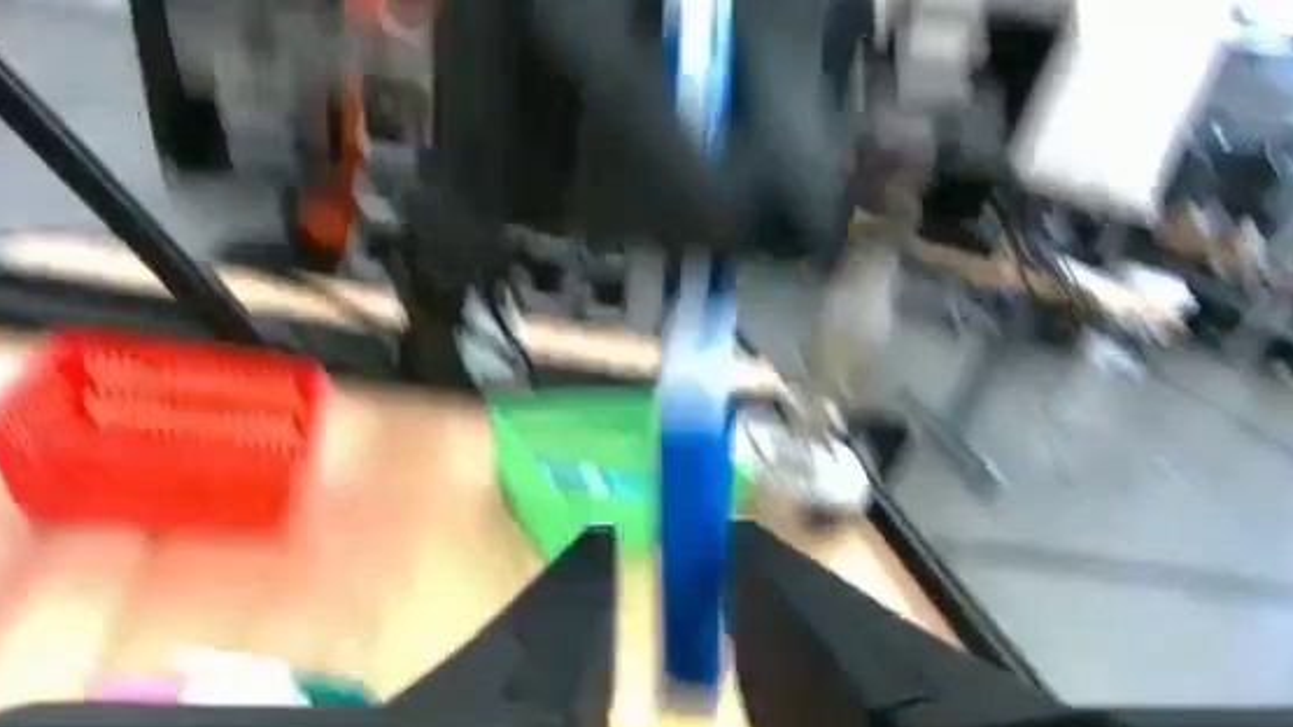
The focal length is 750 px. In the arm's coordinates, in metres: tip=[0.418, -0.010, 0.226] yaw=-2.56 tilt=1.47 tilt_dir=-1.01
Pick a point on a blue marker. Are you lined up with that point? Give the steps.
Blue marker: at (693, 648)
Going straight down, the gripper lands at: (663, 551)
Gap right in the picture ≈ 0.007 m
Gap up in the picture ≈ -0.008 m
Picture right, in the arm's axes = (cos(yaw), sin(yaw)) = (cos(-2.56), sin(-2.56)) = (-0.836, -0.549)
Picture up, in the arm's axes = (-sin(yaw), cos(yaw)) = (0.549, -0.836)
Move = gap right × picture right + gap up × picture up = 0.007 × (-0.836, -0.549) + (-0.008) × (0.549, -0.836) = (-0.010, 0.003) m
Goal = tip + move = (0.418, -0.010) + (-0.010, 0.003) = (0.408, -0.007) m
Distance to move = √((-0.010)² + 0.003²) = 0.010 m
Lined up (within 0.02 m)? 0.010 < 0.02, so yes
